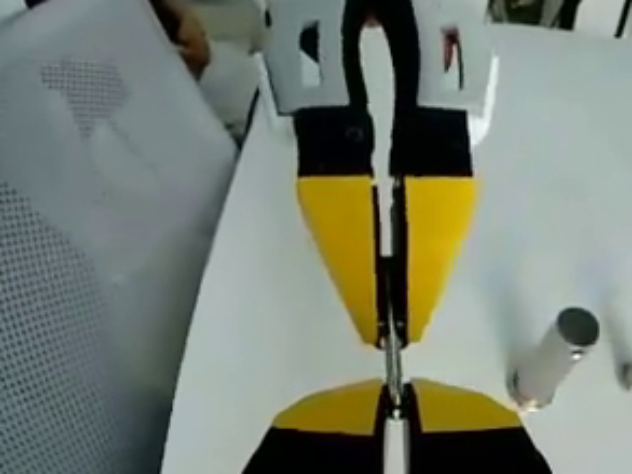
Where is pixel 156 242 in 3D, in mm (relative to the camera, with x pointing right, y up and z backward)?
(-101, -5, -278)

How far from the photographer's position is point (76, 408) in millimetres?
206

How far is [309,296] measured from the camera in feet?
0.82

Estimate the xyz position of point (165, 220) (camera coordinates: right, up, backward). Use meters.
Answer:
(-0.098, 0.009, -0.285)

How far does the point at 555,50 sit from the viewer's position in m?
0.45

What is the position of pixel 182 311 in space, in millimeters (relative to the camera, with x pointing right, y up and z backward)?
(-85, -48, -280)

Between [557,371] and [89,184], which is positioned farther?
[89,184]

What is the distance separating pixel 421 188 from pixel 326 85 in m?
0.04

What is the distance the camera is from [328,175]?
11.9 cm

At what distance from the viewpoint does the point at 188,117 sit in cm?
30.6

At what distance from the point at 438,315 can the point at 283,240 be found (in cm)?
10.3

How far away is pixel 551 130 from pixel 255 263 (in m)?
0.26

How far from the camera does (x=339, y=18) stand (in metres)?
0.13

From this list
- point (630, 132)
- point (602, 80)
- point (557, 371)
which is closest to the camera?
point (557, 371)

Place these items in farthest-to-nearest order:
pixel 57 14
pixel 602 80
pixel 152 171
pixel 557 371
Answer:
pixel 602 80, pixel 152 171, pixel 57 14, pixel 557 371

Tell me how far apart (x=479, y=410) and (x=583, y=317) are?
94 millimetres

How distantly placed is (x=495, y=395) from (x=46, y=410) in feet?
0.73

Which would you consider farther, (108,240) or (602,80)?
(602,80)

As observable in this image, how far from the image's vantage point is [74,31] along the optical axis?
8.71 inches

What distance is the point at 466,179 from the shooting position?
0.12 m

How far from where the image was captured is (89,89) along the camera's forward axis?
237 millimetres

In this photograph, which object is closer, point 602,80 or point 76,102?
point 76,102

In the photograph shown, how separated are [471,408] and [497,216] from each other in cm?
21.2
